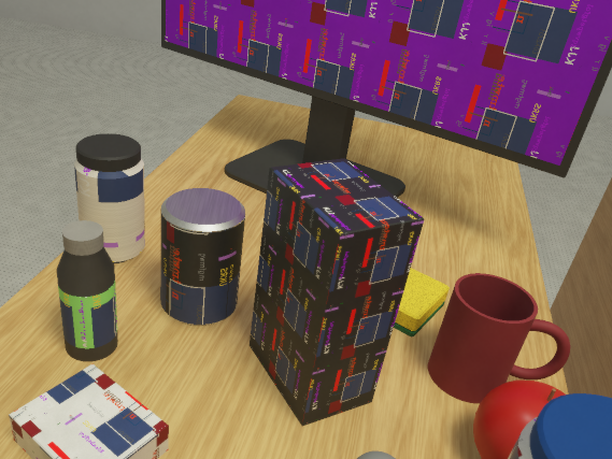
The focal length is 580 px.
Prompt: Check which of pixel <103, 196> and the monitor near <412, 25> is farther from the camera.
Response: The monitor near <412, 25>

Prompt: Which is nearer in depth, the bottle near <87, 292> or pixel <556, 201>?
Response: The bottle near <87, 292>

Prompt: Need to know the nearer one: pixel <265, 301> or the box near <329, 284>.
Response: The box near <329, 284>

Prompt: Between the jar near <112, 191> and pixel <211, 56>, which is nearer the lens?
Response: The jar near <112, 191>

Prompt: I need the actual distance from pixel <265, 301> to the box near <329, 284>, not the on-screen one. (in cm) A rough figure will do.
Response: 11 centimetres

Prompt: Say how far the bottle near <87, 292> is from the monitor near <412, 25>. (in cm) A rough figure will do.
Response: 46 centimetres

